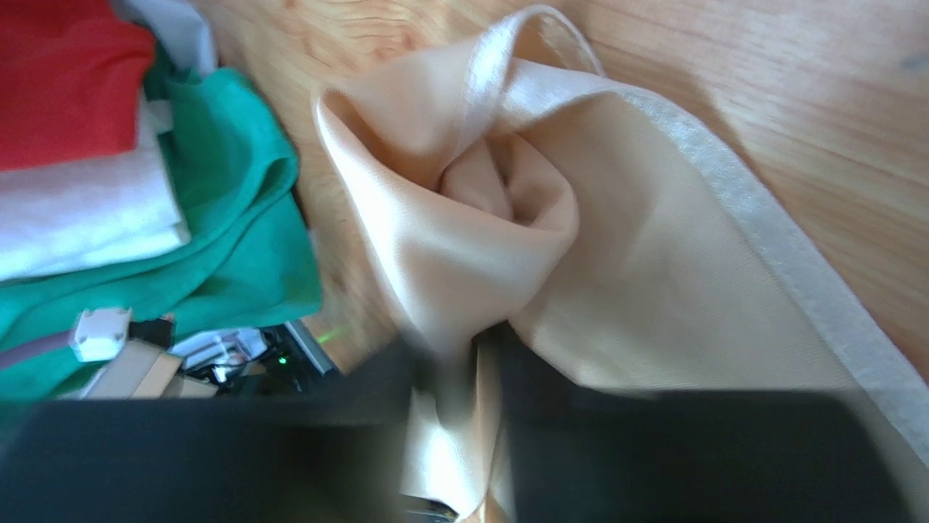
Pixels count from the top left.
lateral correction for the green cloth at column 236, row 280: left
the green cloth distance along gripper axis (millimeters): 93
